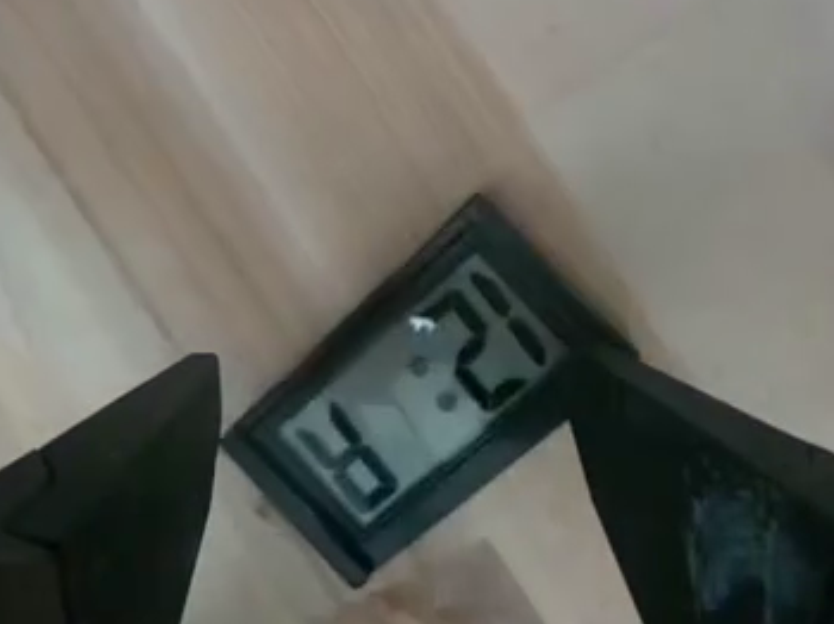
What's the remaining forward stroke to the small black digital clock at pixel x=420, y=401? 1.7cm.
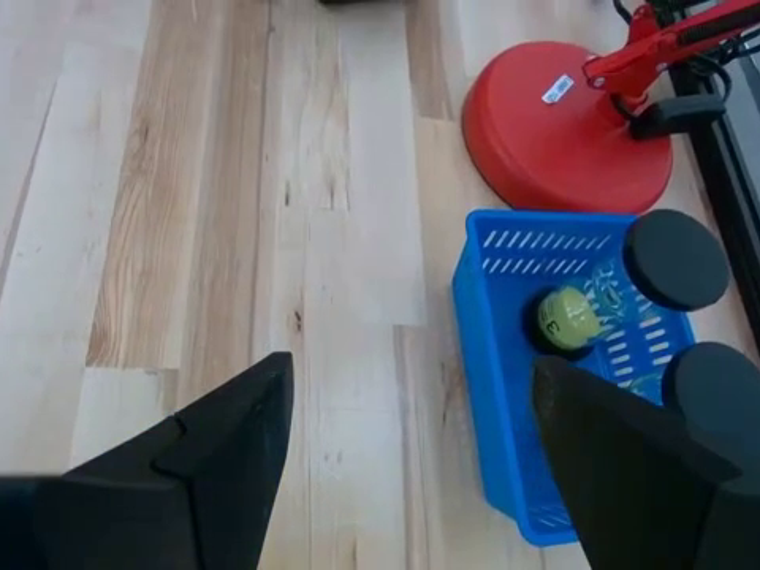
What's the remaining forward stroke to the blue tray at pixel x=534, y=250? 18.1cm.
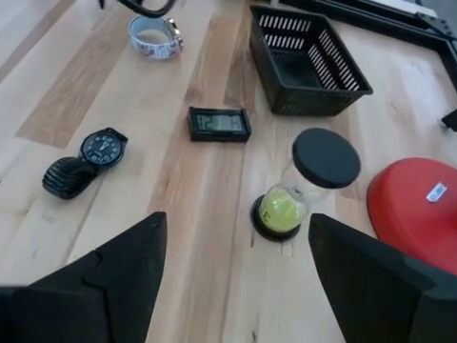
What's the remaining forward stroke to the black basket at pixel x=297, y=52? 38.3cm.
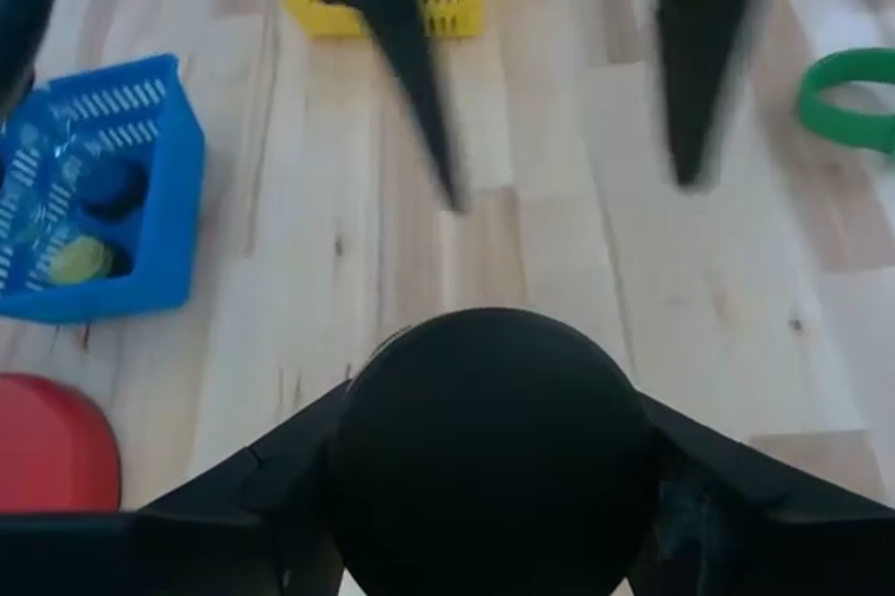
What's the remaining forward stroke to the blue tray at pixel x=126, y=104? 26.5cm.
